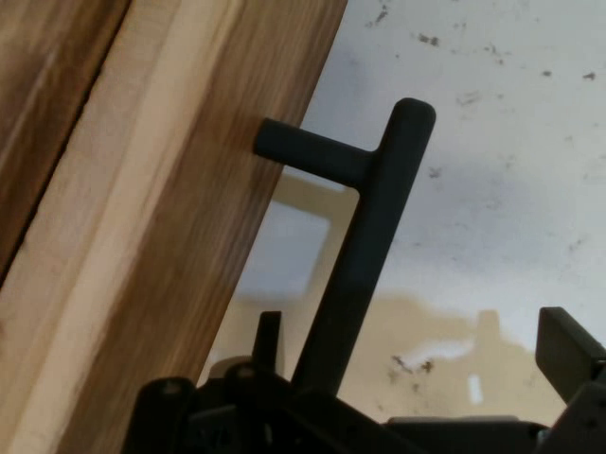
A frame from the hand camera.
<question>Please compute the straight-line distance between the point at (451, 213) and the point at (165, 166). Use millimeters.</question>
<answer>Approximately 153 millimeters.</answer>
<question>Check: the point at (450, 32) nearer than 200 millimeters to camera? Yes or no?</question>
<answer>No.</answer>
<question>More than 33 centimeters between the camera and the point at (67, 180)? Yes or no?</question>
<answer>No.</answer>
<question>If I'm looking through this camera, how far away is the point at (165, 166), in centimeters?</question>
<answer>Approximately 13.5 centimeters.</answer>
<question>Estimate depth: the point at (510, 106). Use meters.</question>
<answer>Approximately 0.260 meters.</answer>
